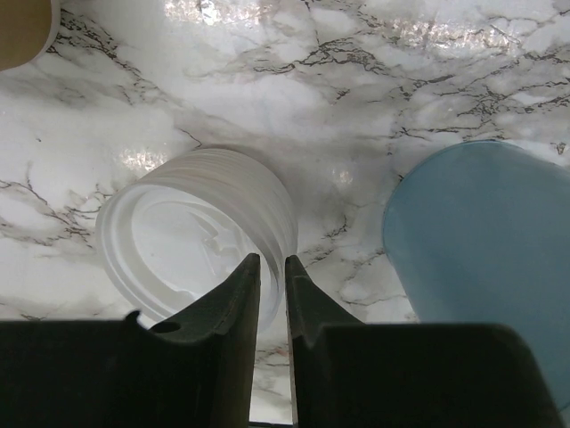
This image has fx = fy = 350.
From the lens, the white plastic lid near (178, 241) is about 17 cm away.
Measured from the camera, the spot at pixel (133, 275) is 17 cm away.
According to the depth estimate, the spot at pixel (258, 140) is 20 cm from the camera.
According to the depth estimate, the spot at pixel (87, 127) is 20 cm from the camera.
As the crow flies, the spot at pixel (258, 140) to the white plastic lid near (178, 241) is 7 cm.
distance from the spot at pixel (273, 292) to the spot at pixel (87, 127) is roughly 14 cm
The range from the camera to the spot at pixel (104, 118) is 19 cm.
